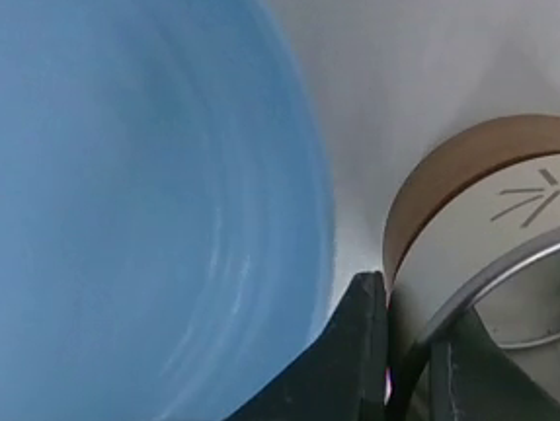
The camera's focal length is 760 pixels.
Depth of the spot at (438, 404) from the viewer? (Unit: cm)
8.7
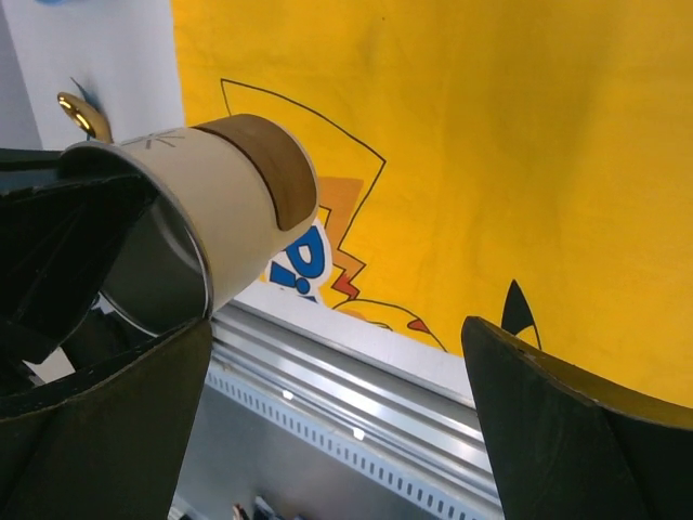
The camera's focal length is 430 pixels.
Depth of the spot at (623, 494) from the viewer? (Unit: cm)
6.6
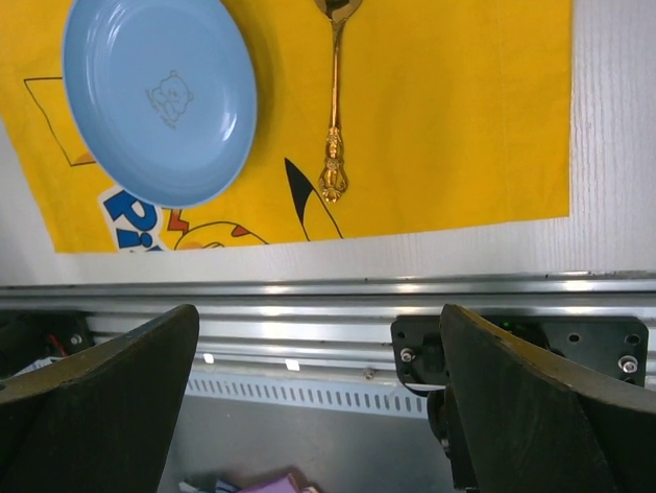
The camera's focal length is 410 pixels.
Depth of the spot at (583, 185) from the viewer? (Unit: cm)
29.2
